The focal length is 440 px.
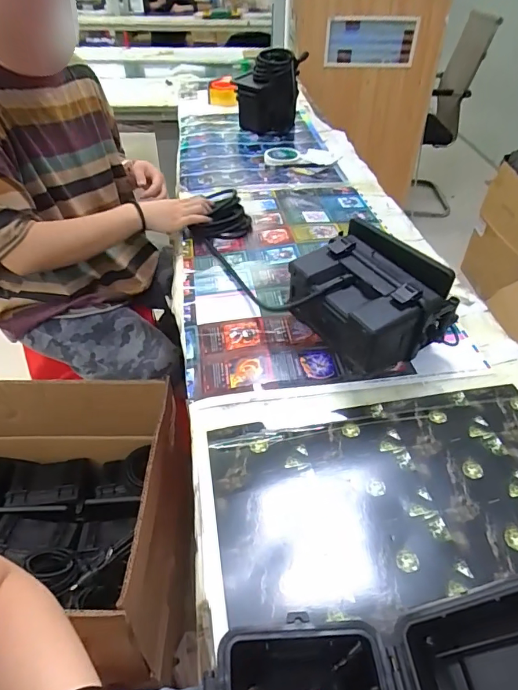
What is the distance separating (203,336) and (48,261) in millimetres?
332

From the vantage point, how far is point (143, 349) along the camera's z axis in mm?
848

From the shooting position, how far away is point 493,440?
1.555 feet

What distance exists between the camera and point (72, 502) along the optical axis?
3.074ft

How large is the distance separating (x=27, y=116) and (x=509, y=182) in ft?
5.284

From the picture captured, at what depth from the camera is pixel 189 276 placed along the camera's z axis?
722 mm

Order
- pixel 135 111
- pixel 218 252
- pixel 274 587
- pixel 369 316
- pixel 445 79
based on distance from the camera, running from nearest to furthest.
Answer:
pixel 274 587 < pixel 369 316 < pixel 218 252 < pixel 135 111 < pixel 445 79

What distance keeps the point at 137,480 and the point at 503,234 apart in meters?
1.548

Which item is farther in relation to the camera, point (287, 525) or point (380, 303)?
point (380, 303)

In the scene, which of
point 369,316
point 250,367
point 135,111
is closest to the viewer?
point 369,316

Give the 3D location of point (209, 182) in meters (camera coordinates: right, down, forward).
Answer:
(-0.110, -0.361, 0.988)

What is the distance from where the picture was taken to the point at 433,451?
18.32 inches

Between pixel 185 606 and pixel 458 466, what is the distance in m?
0.707

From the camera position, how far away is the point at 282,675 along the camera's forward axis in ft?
0.951

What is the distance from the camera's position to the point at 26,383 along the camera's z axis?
2.762 feet

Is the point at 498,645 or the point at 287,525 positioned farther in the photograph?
the point at 287,525

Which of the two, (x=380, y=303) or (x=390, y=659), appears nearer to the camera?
(x=390, y=659)

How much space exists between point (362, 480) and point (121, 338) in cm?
56.3

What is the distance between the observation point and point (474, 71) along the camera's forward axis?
195.9cm

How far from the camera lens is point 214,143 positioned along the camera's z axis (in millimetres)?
1173

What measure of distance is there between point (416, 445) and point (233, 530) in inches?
8.28

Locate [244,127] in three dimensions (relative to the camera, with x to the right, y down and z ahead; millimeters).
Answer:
(-41, -602, 1227)

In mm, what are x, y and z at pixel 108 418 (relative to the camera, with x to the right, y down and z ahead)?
(-298, 146, 882)
